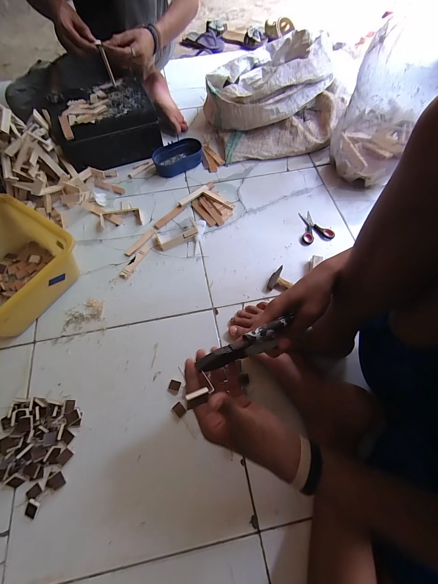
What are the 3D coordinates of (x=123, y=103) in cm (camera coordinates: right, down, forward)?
(-26.8, -52.7, 70.3)

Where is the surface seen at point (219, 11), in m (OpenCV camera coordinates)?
(0.003, -1.559, 1.399)

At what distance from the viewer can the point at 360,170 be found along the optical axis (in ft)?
2.17

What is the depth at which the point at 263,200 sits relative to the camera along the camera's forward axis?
72.2 centimetres

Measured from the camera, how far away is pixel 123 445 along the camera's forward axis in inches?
18.06

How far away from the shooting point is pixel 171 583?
1.233 ft

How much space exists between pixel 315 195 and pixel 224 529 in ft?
2.57

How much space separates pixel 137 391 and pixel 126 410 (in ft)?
0.12

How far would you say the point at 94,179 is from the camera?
744 mm

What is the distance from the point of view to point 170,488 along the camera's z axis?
436 mm

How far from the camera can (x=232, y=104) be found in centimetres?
71.5

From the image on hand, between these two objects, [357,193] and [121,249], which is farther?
[357,193]

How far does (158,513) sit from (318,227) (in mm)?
701

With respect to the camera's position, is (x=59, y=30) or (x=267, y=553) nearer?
(x=267, y=553)

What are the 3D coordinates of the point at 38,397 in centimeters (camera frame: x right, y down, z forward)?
(-35.1, 20.5, 48.9)

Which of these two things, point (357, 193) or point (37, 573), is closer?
point (37, 573)

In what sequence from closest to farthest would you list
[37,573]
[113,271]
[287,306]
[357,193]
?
1. [287,306]
2. [37,573]
3. [113,271]
4. [357,193]

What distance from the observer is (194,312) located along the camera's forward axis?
1.898ft

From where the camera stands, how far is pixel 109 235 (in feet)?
2.22

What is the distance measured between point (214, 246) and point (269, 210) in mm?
199

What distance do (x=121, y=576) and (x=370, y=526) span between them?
0.37 meters

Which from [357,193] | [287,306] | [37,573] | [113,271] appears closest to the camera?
[287,306]

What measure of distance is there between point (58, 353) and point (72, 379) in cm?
6.9
